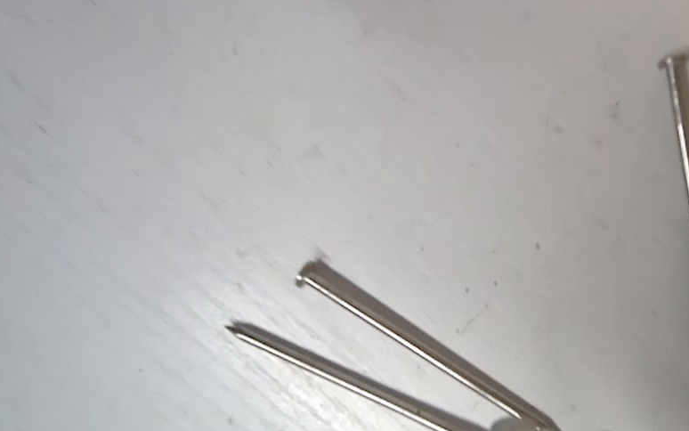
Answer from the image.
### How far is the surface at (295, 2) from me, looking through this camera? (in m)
roughly 0.15 m

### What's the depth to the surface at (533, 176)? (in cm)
roughly 14 cm

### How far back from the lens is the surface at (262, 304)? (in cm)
roughly 16 cm

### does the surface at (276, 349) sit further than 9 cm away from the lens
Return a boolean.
true

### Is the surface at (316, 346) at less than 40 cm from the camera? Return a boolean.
true

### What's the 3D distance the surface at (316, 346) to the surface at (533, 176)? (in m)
roughly 0.07 m

